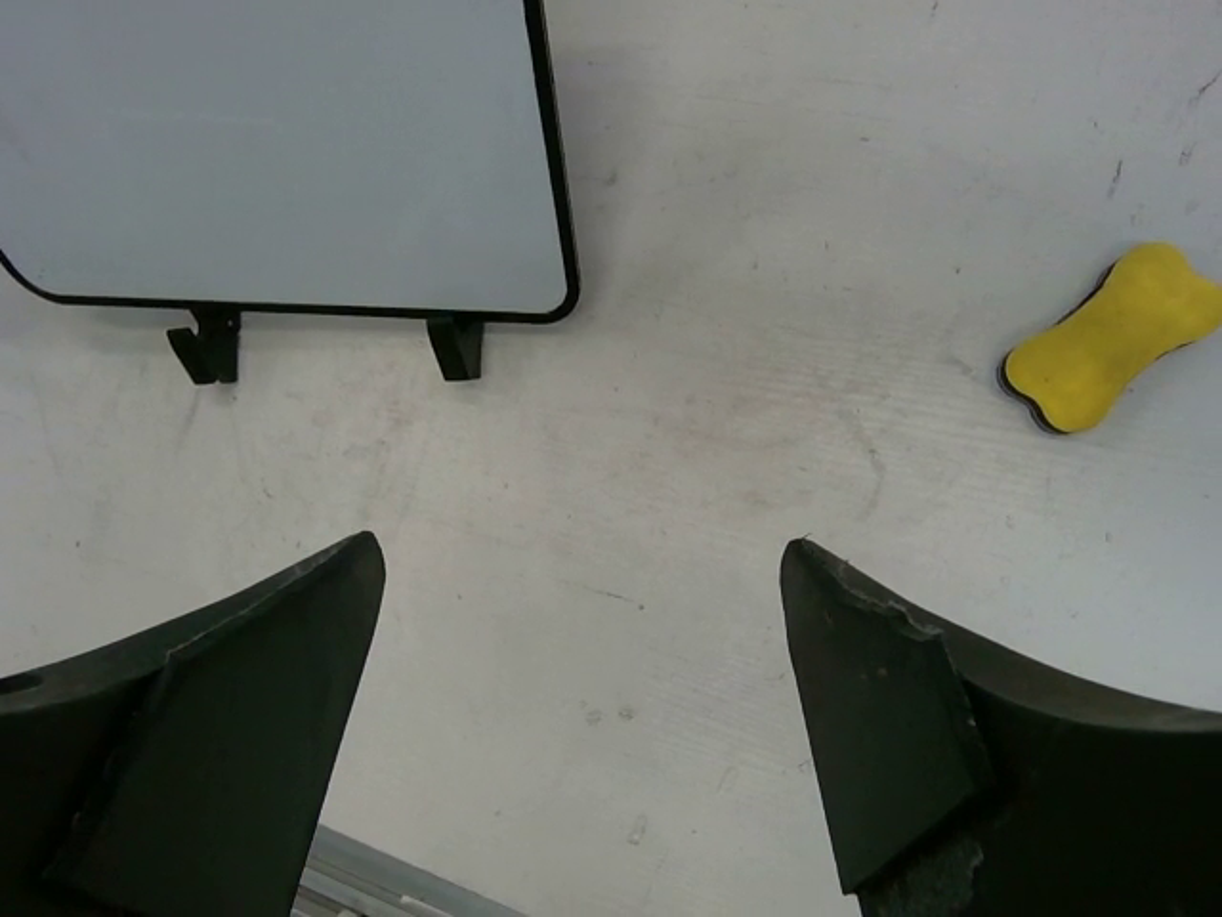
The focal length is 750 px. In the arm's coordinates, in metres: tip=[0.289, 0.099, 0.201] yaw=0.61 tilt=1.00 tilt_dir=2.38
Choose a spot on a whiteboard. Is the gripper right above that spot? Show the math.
Whiteboard: pixel (260, 153)
Where the gripper would land: (721, 542)
Gap right in the image ≈ -0.181 m
Gap up in the image ≈ 0.162 m
Image right, in the arm's axes = (cos(yaw), sin(yaw)) = (cos(0.61), sin(0.61)) = (0.820, 0.573)
Image up, in the arm's axes = (-sin(yaw), cos(yaw)) = (-0.573, 0.820)
Move = gap right × image right + gap up × image up = -0.181 × (0.820, 0.573) + 0.162 × (-0.573, 0.820) = (-0.241, 0.029) m
Target = tip + move = (0.289, 0.099) + (-0.241, 0.029) = (0.048, 0.128) m
Length of the move = √((-0.241)² + 0.029²) = 0.243 m
Lined up (within 0.02 m)? 0.243 ≥ 0.02, so no
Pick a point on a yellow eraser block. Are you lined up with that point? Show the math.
Yellow eraser block: pixel (1152, 306)
Where the gripper would land: (721, 542)
Gap right in the image ≈ 0.161 m
Gap up in the image ≈ 0.087 m
Image right, in the arm's axes = (cos(yaw), sin(yaw)) = (cos(0.61), sin(0.61)) = (0.820, 0.573)
Image up, in the arm's axes = (-sin(yaw), cos(yaw)) = (-0.573, 0.820)
Move = gap right × image right + gap up × image up = 0.161 × (0.820, 0.573) + 0.087 × (-0.573, 0.820) = (0.082, 0.164) m
Target = tip + move = (0.289, 0.099) + (0.082, 0.164) = (0.371, 0.263) m
Length of the move = √(0.082² + 0.164²) = 0.183 m
Lined up (within 0.02 m)? 0.183 ≥ 0.02, so no
